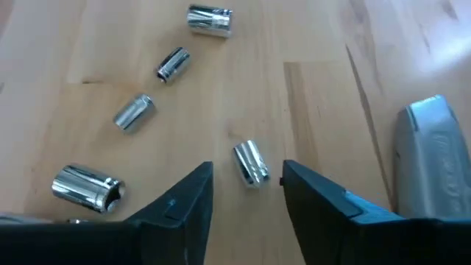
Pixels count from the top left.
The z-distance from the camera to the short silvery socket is twelve centimetres.
